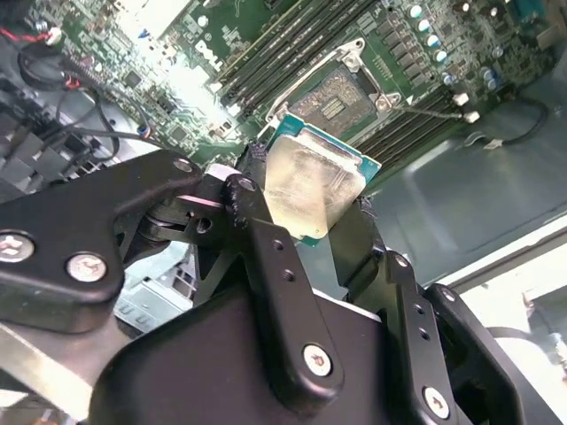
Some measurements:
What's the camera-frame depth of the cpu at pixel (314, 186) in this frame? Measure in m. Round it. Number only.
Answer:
0.14
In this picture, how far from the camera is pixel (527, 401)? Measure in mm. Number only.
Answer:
81
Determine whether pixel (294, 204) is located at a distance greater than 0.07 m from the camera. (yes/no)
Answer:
yes
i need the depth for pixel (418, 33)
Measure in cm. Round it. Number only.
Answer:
27
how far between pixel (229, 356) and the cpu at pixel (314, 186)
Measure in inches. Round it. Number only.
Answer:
4
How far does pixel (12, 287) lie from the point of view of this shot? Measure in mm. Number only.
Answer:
53
